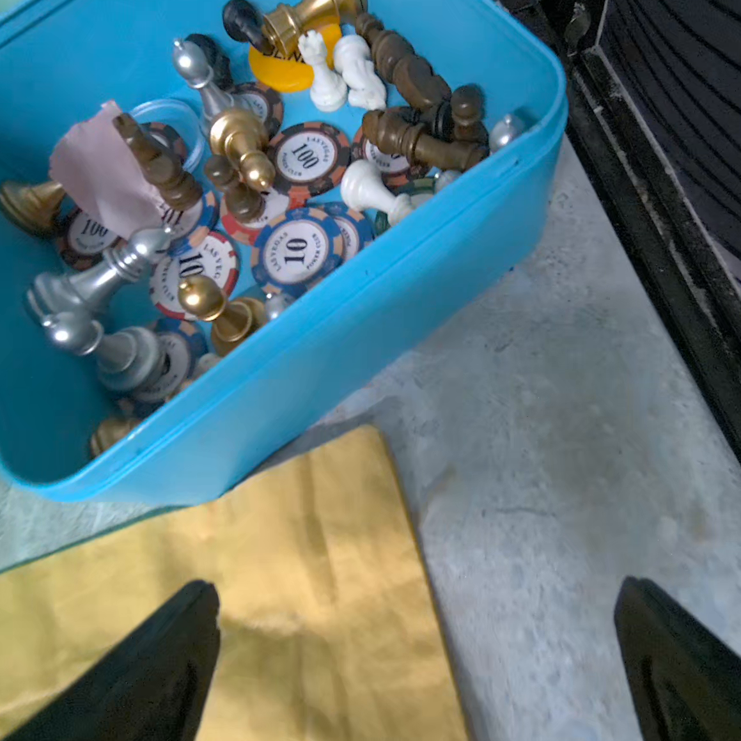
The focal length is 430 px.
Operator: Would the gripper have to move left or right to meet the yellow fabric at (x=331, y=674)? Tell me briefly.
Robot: From what I can see, left.
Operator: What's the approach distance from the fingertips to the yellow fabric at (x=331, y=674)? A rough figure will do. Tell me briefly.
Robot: The yellow fabric at (x=331, y=674) is 0.02 meters ahead.
